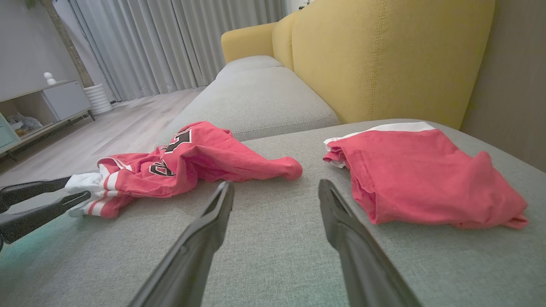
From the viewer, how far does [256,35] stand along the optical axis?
2392 millimetres

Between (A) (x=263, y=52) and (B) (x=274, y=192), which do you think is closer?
(B) (x=274, y=192)

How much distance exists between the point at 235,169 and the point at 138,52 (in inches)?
150.80

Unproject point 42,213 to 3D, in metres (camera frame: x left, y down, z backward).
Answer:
(0.238, 0.044, -0.206)

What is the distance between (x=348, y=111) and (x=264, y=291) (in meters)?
0.586

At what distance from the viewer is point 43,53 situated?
2242mm

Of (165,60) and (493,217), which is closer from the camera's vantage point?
(493,217)

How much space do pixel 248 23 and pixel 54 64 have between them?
8.204 ft

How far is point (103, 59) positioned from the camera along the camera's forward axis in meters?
3.050

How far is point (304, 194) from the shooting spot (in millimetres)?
241

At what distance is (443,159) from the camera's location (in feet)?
0.768

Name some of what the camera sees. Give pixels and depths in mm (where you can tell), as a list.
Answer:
- white band (408,127)
- garment (192,163): 266 mm

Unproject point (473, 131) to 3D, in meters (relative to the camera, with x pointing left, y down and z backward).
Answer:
(-0.552, -0.109, -0.561)

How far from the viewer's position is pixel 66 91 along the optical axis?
2143 mm

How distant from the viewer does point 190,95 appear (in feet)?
9.380

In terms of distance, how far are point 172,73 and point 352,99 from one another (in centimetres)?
347.0

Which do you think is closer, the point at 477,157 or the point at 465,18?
the point at 477,157

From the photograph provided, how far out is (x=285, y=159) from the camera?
251 millimetres
